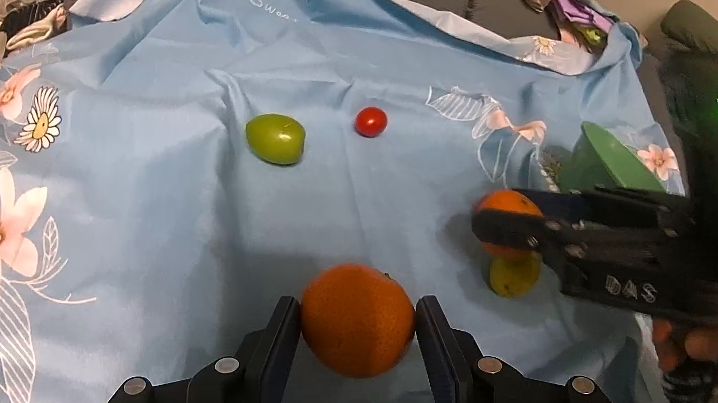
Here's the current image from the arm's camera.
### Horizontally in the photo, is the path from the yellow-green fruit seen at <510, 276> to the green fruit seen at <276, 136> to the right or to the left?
Left.

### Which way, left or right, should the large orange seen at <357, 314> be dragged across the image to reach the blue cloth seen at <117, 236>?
Left.

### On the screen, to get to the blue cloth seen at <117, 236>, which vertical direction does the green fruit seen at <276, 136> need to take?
Down.

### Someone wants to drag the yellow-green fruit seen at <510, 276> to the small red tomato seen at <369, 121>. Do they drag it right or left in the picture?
Left.

